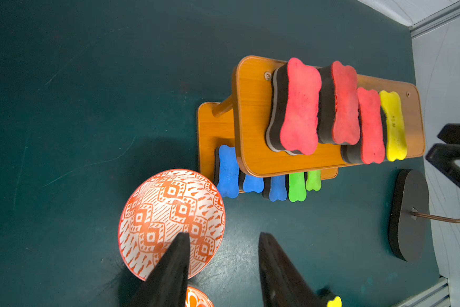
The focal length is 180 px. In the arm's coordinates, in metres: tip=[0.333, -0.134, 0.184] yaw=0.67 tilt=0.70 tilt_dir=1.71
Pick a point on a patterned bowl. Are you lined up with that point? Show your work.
Patterned bowl: at (175, 204)
Going straight down, the gripper lands at: (179, 197)
Offset right in the picture: about -0.004 m
Offset up in the picture: about -0.008 m
Picture right, in the arm's axes = (cos(yaw), sin(yaw)) = (cos(0.67), sin(0.67)) = (0.784, 0.621)
Picture up, in the arm's axes = (-sin(yaw), cos(yaw)) = (-0.621, 0.784)
Move = offset right * picture right + offset up * picture up = -0.004 * (0.784, 0.621) + (-0.008) * (-0.621, 0.784) = (0.002, -0.009) m
Goal = tip + move = (0.333, -0.134) + (0.002, -0.009) = (0.335, -0.143) m
Length of the move = sqrt(0.002^2 + (-0.009)^2) = 0.009 m
Lined up (within 0.02 m)? 0.009 < 0.02, so yes
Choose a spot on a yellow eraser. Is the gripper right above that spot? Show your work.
Yellow eraser: at (390, 98)
Going straight down, the gripper lands at: (179, 197)
Offset right in the picture: about 0.191 m
Offset up in the picture: about 0.104 m
Picture right, in the arm's axes = (cos(yaw), sin(yaw)) = (cos(0.67), sin(0.67)) = (0.784, 0.621)
Picture up, in the arm's axes = (-sin(yaw), cos(yaw)) = (-0.621, 0.784)
Move = offset right * picture right + offset up * picture up = 0.191 * (0.784, 0.621) + 0.104 * (-0.621, 0.784) = (0.085, 0.200) m
Goal = tip + move = (0.333, -0.134) + (0.085, 0.200) = (0.418, 0.066) m
Length of the move = sqrt(0.085^2 + 0.200^2) = 0.217 m
Lined up (within 0.02 m)? 0.217 >= 0.02, so no
